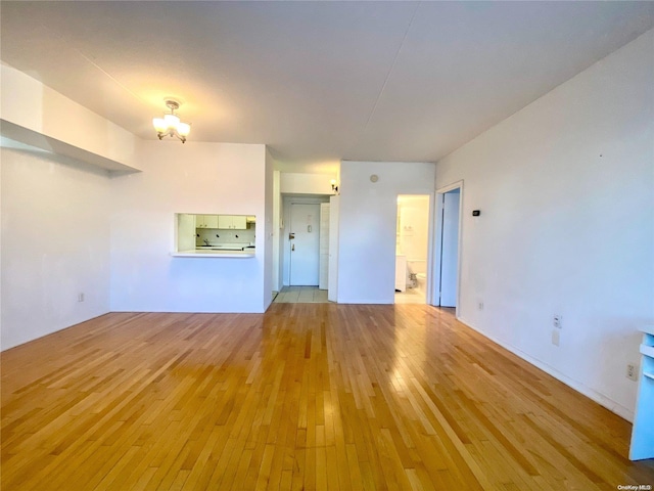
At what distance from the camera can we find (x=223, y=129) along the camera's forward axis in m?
3.67

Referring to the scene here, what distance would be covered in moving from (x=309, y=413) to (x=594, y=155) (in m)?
3.00

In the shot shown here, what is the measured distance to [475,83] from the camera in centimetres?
246

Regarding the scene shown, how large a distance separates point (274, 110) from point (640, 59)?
120 inches

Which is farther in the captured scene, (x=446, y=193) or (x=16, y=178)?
(x=446, y=193)

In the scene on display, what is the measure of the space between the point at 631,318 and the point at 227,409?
2943mm

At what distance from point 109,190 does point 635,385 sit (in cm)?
627

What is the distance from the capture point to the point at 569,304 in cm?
235

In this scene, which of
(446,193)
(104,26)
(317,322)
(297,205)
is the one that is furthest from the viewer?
(297,205)

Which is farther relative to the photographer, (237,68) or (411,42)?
(237,68)

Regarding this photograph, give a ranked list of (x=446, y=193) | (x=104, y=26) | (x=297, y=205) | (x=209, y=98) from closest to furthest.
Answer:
(x=104, y=26) → (x=209, y=98) → (x=446, y=193) → (x=297, y=205)

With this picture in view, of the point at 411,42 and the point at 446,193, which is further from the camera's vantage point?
the point at 446,193

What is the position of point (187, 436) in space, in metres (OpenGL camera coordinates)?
(-0.87, -1.18, -1.65)

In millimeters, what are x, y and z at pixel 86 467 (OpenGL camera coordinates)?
(-1271, -1174, -1407)

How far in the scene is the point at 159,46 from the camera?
6.74 feet

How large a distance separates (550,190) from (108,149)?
16.9 feet

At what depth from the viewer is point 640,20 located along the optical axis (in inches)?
68.0

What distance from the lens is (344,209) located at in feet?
16.6

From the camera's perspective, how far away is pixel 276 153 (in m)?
4.72

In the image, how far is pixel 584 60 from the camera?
2123 millimetres

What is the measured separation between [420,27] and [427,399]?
2.70 meters

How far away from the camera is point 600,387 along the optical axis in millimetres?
2061

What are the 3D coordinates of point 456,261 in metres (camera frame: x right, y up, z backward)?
(2.45, -0.30, -5.05)
